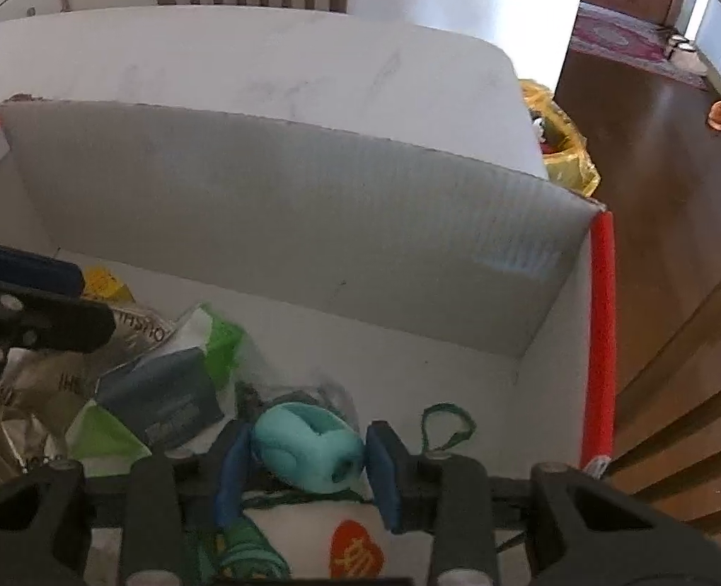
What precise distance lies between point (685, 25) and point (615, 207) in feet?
5.38

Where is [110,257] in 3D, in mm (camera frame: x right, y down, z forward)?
(-140, -21, 274)

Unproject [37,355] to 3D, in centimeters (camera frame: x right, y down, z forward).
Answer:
(-11.0, 2.1, 15.5)

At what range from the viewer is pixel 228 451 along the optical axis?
11.2 centimetres

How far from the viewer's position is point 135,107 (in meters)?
0.19

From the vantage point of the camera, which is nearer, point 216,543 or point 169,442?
point 216,543

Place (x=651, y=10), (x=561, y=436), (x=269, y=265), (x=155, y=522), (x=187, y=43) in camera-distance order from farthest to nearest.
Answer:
(x=651, y=10), (x=187, y=43), (x=269, y=265), (x=561, y=436), (x=155, y=522)

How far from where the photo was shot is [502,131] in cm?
37.1

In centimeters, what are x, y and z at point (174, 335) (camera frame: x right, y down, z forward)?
(-7.4, 1.7, 20.1)

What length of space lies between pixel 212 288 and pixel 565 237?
17.6 centimetres

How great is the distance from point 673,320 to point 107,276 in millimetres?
1371

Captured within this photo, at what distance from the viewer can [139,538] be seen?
63 mm

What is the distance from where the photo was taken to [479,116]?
38.0 centimetres

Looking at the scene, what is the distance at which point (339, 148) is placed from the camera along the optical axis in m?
0.19

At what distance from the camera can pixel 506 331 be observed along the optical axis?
237 millimetres

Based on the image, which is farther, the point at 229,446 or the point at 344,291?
the point at 344,291

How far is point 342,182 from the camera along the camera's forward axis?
199mm

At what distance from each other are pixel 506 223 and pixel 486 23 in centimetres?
111.6

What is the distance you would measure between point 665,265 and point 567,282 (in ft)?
4.55

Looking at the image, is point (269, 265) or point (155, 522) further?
point (269, 265)

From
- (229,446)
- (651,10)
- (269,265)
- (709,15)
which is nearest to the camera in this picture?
(229,446)

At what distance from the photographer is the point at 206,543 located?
0.403 ft

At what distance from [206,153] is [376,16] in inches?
43.04
